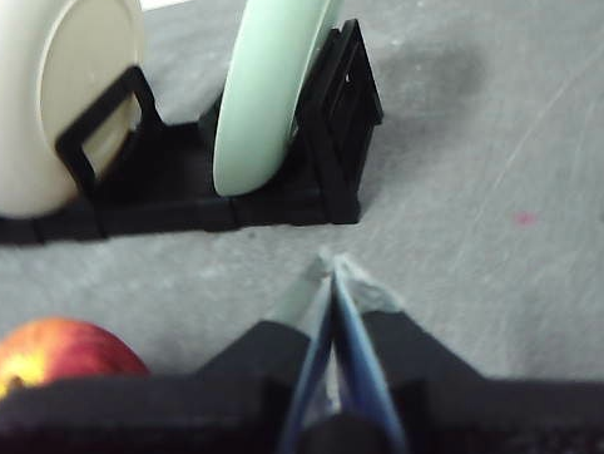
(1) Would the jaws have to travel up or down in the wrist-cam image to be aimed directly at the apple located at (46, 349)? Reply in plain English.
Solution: Aiming the end effector at the apple located at (46, 349) requires, in the camera image, a move down.
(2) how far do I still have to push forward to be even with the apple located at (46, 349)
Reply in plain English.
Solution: The axial distance from the jaws to the apple located at (46, 349) is 6.7 centimeters.
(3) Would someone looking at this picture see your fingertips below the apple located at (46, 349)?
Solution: No.
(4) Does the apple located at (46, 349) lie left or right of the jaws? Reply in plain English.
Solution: For alignment with the apple located at (46, 349), the direction of travel is left.
